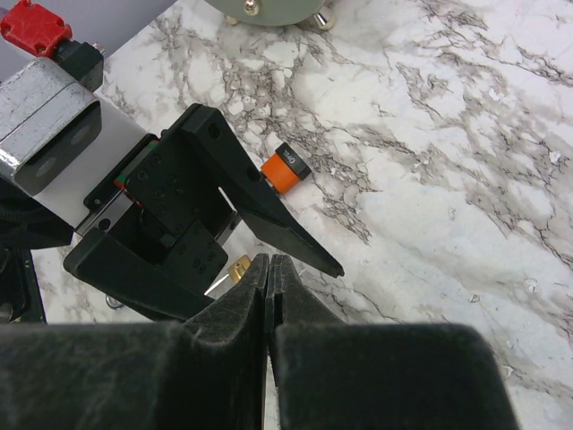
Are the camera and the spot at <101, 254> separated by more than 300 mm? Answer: No
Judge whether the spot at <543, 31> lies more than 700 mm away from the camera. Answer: No
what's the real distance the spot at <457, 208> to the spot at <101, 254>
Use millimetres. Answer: Estimated: 301 mm.
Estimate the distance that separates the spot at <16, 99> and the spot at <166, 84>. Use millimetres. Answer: About 457 mm apart.
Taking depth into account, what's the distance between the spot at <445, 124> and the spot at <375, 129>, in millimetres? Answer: approx 71 mm
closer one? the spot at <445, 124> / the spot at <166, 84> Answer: The spot at <445, 124> is closer.
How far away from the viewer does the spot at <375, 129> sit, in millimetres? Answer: Close to 388 mm.
